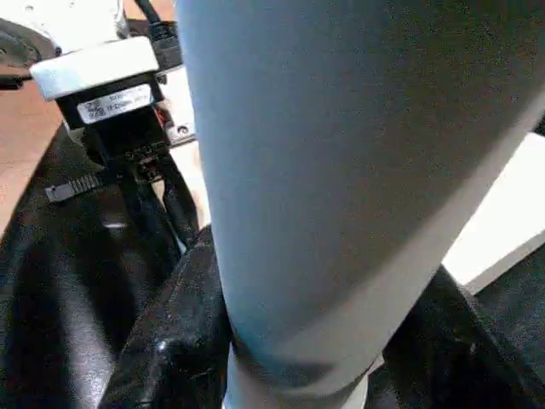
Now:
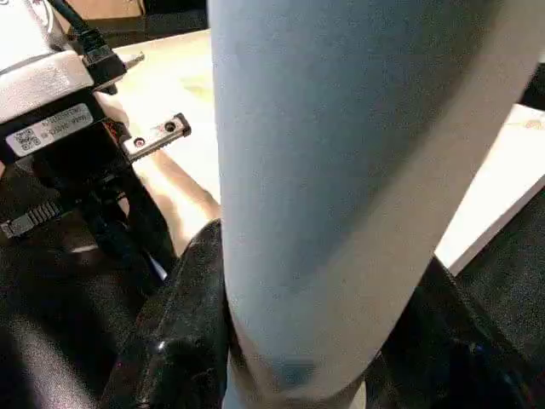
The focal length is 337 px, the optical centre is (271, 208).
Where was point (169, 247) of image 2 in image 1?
[195, 228]
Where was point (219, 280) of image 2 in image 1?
on the gripper
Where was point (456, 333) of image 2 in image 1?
on the gripper
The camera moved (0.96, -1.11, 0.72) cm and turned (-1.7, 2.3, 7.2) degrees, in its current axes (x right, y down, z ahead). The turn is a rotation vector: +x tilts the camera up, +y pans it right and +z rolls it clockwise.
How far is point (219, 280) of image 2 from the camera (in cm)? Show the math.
Match in image 1: it moves with the camera, so can't triangulate
Depth ~ 7.7 cm
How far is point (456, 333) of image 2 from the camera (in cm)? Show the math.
Match in image 1: it moves with the camera, so can't triangulate
Depth ~ 6.3 cm
